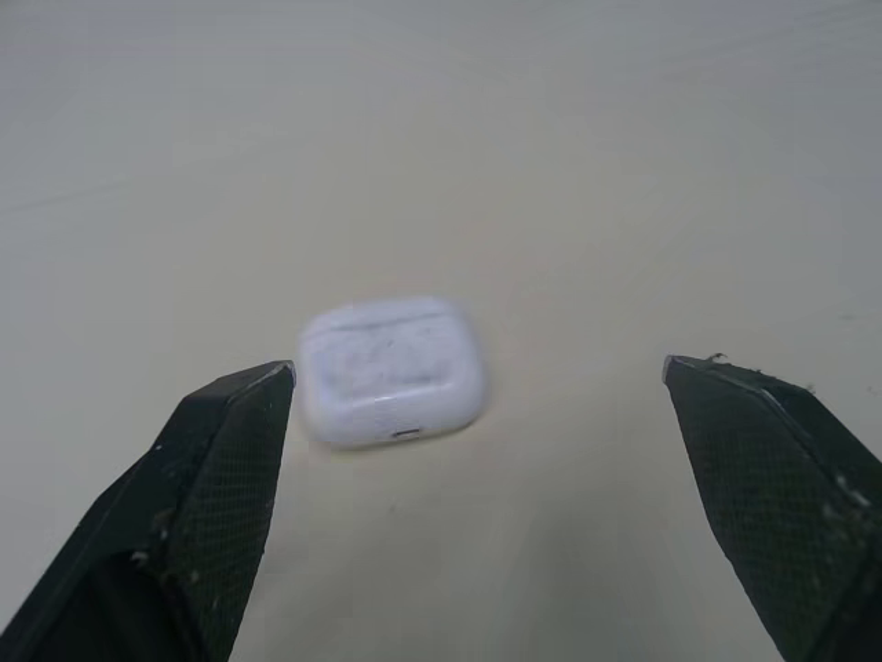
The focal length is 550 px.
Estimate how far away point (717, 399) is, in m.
0.082
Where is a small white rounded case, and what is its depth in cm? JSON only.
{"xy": [392, 370], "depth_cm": 14.6}
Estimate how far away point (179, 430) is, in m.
0.068
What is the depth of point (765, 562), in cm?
7.1
